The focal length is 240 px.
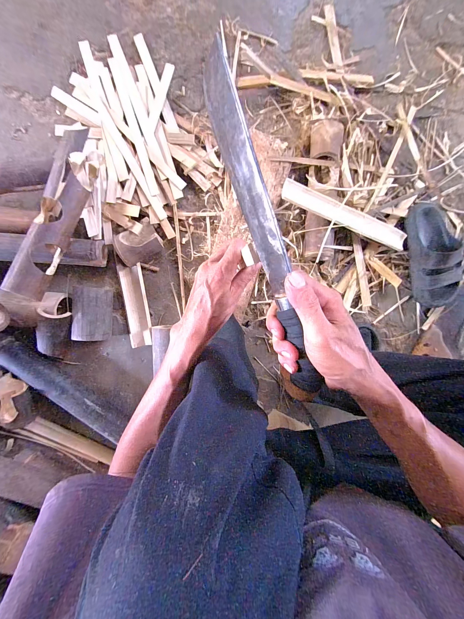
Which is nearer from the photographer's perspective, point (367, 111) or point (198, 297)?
point (198, 297)

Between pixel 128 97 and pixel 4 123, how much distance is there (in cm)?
32.4

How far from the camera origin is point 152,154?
0.575m

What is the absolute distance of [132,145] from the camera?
569mm

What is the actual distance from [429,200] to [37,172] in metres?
0.925

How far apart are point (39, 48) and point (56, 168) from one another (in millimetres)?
340

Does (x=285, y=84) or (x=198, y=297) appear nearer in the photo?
(x=198, y=297)

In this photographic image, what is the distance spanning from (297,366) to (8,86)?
3.028 ft

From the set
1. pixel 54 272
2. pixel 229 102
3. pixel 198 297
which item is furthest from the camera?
pixel 54 272

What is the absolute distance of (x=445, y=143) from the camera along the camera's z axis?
58.9cm

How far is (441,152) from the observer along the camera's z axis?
0.588m

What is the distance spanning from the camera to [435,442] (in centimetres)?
22.9

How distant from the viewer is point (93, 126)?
57.3 cm

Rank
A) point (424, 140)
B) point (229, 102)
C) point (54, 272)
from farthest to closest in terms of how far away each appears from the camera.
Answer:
point (424, 140) > point (54, 272) > point (229, 102)

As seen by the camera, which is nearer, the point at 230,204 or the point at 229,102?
the point at 229,102

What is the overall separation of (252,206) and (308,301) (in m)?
0.098

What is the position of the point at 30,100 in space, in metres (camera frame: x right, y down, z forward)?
(-0.491, -0.509, 0.589)

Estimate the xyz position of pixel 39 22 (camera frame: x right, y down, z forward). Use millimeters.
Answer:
(-445, -665, 560)

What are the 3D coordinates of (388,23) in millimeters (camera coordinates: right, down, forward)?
(374, -684, 577)

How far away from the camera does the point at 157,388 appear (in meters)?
0.325

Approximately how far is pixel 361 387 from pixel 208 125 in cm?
66.4

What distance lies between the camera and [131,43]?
1.895 ft

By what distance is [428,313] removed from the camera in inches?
23.76
